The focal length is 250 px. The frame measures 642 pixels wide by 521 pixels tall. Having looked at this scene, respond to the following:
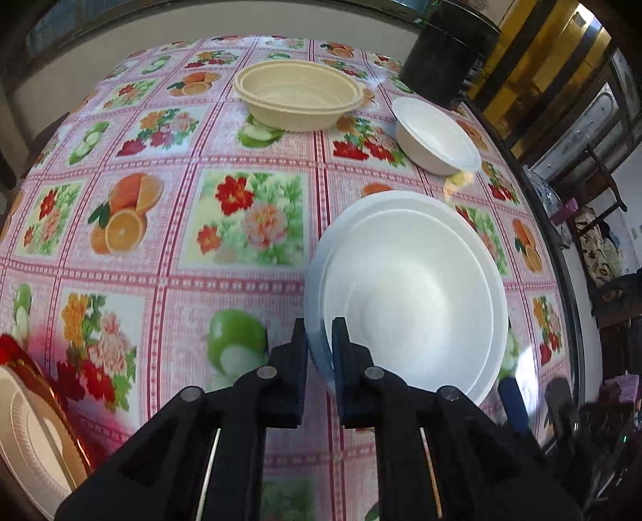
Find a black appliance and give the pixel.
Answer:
[445,60]

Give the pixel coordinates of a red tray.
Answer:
[24,369]

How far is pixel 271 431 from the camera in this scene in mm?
128

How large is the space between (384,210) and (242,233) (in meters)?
0.105

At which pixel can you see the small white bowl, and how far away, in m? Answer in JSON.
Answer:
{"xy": [435, 136], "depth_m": 0.279}

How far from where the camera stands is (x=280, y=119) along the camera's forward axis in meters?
0.211

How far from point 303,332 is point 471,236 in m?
0.142

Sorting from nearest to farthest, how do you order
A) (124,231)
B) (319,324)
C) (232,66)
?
(319,324)
(124,231)
(232,66)

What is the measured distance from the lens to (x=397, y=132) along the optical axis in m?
0.247

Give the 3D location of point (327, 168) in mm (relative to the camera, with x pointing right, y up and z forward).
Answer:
(9, 92, 225)

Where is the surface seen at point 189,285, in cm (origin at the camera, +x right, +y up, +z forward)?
(-9.0, -1.5, 15.6)

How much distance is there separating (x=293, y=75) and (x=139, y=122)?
0.681ft

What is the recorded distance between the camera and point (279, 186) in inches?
8.06

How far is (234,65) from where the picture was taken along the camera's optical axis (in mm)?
294

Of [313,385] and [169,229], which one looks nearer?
[313,385]

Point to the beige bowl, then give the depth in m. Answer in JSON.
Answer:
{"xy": [299, 96], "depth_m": 0.273}

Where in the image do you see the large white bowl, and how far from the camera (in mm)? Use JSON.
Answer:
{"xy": [413, 289], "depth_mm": 170}

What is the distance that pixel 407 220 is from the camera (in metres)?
0.157

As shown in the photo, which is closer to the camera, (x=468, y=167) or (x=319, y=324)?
(x=319, y=324)

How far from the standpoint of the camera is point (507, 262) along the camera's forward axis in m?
0.236

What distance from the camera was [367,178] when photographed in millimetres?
231

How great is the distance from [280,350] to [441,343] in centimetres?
12.3

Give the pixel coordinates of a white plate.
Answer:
[28, 453]
